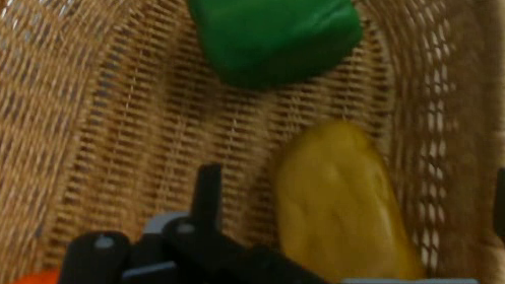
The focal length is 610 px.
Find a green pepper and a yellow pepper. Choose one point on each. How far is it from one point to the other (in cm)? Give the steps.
Green pepper: at (273, 17), depth ≈ 29.2 cm
Yellow pepper: at (339, 207), depth ≈ 28.1 cm
Difference in the image plane ≈ 9.3 cm
Depth difference = 29.2 - 28.1 = 1.1 cm
Distance = √(difference in the image plane² + depth difference²) = √(9.3² + 1.1²) = 9.4 cm
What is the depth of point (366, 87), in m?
0.341
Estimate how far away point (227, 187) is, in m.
0.330
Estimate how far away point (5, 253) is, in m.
0.318
